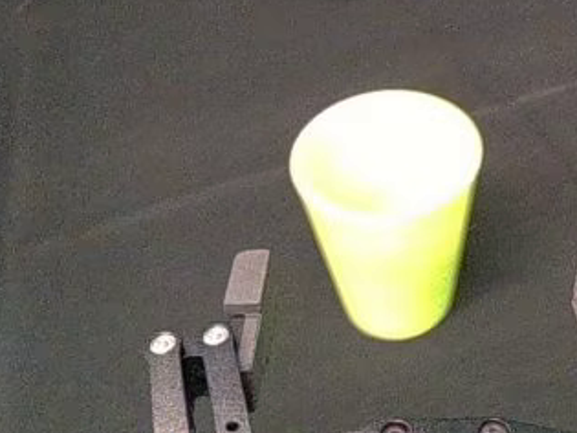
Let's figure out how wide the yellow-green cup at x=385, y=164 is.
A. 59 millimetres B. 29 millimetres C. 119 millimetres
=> A
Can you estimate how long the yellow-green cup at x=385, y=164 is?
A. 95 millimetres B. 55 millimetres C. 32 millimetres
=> A
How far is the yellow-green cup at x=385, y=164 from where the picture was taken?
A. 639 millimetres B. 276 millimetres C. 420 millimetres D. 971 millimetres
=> B
